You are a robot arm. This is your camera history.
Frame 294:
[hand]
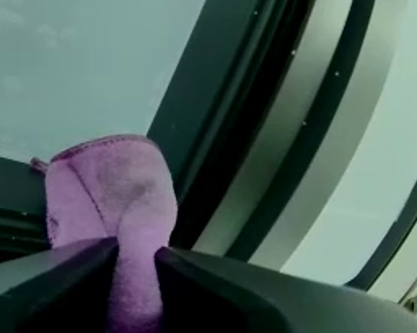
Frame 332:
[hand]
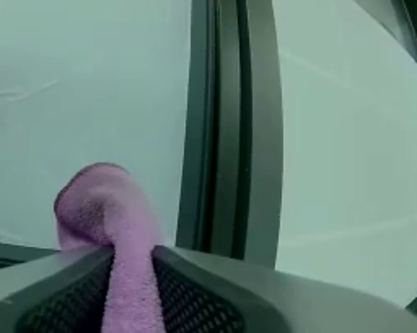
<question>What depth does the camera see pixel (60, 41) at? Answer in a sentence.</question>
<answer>The camera is 28.1 cm from pixel (60, 41).</answer>
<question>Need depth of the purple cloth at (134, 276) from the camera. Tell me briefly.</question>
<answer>Roughly 10.1 cm from the viewpoint.</answer>
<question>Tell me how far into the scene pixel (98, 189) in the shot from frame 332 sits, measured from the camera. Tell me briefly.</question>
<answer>Somewhere near 11.2 cm.</answer>
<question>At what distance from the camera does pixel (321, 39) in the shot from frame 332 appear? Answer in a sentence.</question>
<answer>It's 57.8 cm away.</answer>
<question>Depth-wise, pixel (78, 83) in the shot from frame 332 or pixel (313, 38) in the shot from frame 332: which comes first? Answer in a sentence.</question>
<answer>It looks like pixel (78, 83) in the shot from frame 332 is nearer.</answer>
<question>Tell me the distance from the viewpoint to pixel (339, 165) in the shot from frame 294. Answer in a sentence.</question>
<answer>Pixel (339, 165) in the shot from frame 294 sits about 16.0 cm away.</answer>
